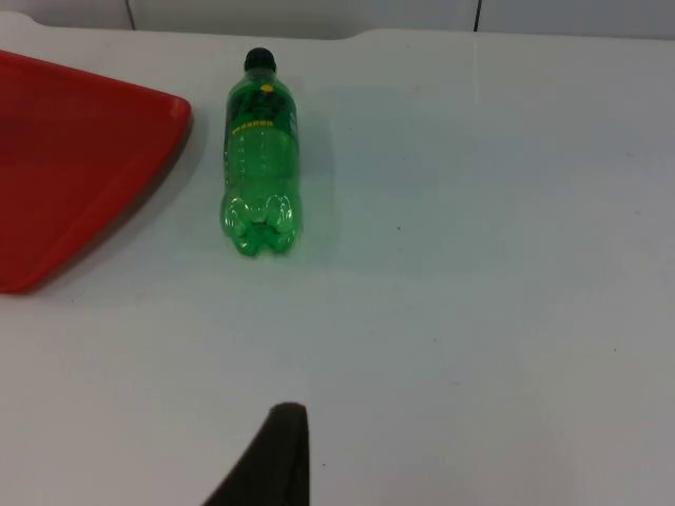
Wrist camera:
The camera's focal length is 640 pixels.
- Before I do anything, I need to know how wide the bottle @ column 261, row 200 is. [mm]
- About 60 mm across.
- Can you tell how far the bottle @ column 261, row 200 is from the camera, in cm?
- Looks like 47.9 cm.
